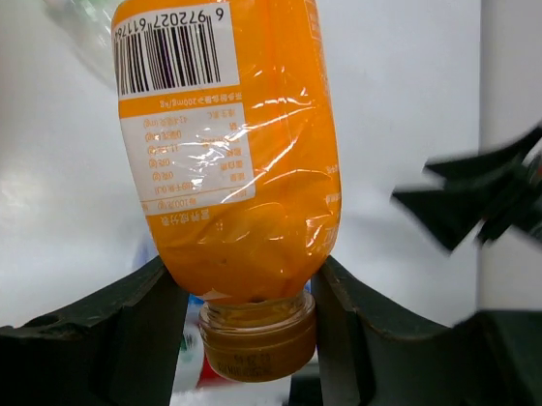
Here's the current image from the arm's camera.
the spot at pixel [77, 147] depth (cm): 36.2
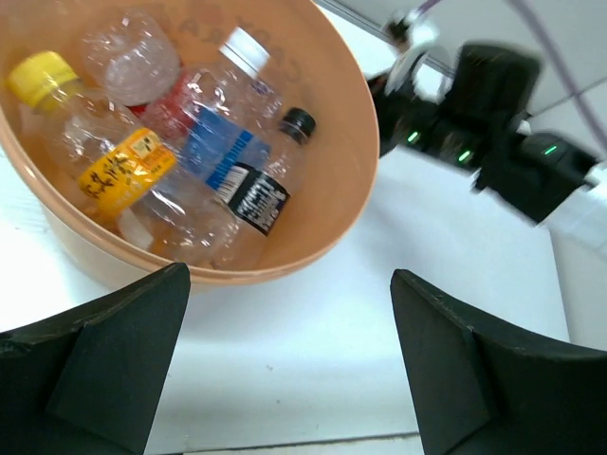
the spot at pixel [227, 68] depth (cm): 26.3
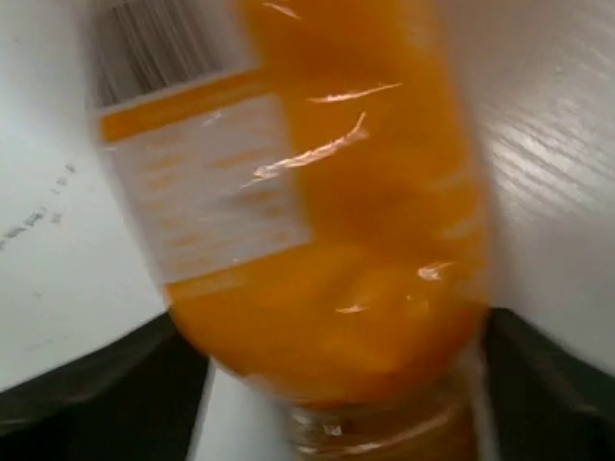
the spot at pixel [68, 4] depth (cm): 19.8
